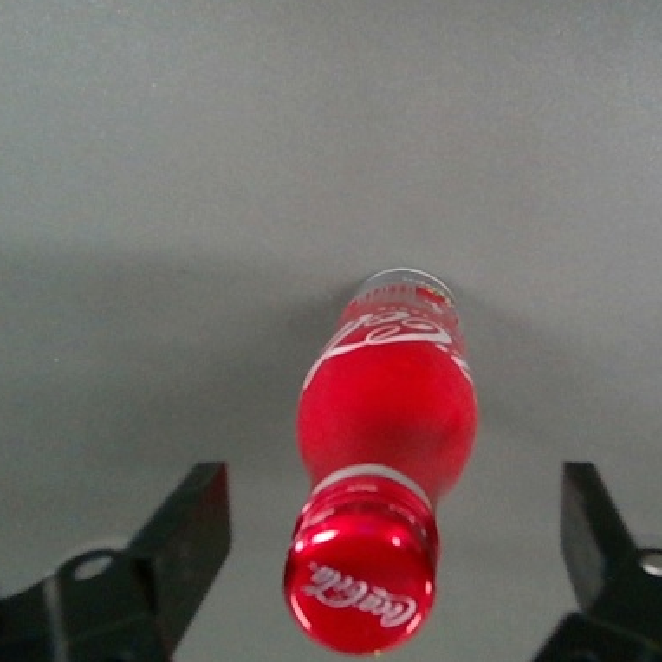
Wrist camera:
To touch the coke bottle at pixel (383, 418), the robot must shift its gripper 0.001 m left, 0.014 m up and 0.006 m forward.
